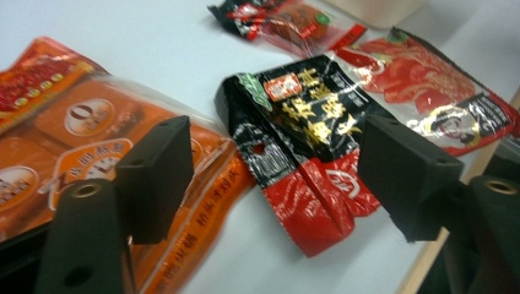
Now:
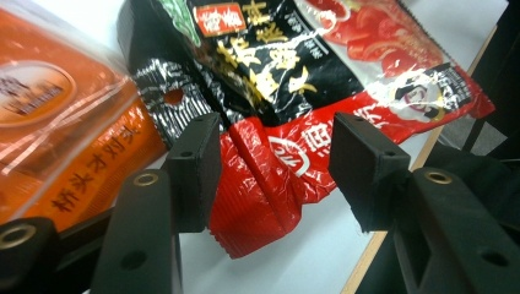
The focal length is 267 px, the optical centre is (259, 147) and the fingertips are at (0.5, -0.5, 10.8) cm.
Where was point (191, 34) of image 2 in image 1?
[265, 103]
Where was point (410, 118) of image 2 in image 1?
[446, 145]
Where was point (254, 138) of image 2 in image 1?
[316, 172]
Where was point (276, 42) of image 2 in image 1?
[326, 97]
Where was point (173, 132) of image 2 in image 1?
[260, 173]
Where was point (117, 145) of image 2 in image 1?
[226, 183]
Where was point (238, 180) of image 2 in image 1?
[308, 203]
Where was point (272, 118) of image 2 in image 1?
[328, 155]
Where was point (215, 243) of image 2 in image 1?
[295, 246]
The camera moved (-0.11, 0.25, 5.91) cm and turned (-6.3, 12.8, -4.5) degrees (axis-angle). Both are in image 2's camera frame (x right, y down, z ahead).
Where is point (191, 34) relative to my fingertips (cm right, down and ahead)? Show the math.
In image 1: (265, 103)
Lens distortion: small
Corrected for the turn = (265, 103) rotated by (6.3, -12.8, 4.5) degrees = (209, 69)
Shift in y = 69 - 34 = 35 px
Pixels from centre = 69 - 147 = -78 px
Depth = (focal length * move down - pixels from centre * move ahead) / shift = (267 * 0.25 - (-78) * 5.91) / 35 = (66.75 - (-460.98)) / 35 = 527.73 / 35 = 15.1 cm
Right of the camera = (x - centre x) * depth / focal length = (191 - 259) * 15.1 / 267 = -3.8 cm
Down from the camera = (y - centre y) * depth / focal length = (34 - 147) * 15.1 / 267 = -6.4 cm
Offset = (right, down, depth) - fingertips = (-3.8, -6.4, 15.1) - (0.5, -0.5, 10.8) = (-4.3, -5.9, 4.3) cm
Between the fingers? no
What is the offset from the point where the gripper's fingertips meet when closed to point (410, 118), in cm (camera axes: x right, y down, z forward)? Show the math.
In image 1: (446, 145)
Lens distortion: small
Corrected for the turn = (446, 145) rotated by (6.3, -12.8, 4.5) degrees = (369, 128)
Shift in x = 369 - 410 = -41 px
Pixels from centre = 369 - 259 = 110 px
Depth = (focal length * move right - pixels from centre * move ahead) / shift = (267 * (-0.11) - 110 * 5.91) / (-41) = (-29.37 - 650.1) / (-41) = -679.47 / (-41) = 16.6 cm
Right of the camera = (x - centre x) * depth / focal length = (410 - 259) * 16.6 / 267 = 9.4 cm
Down from the camera = (y - centre y) * depth / focal length = (118 - 147) * 16.6 / 267 = -1.8 cm
Offset = (right, down, depth) - fingertips = (9.4, -1.8, 16.6) - (0.5, -0.5, 10.8) = (8.9, -1.3, 5.8) cm
Between the fingers? no
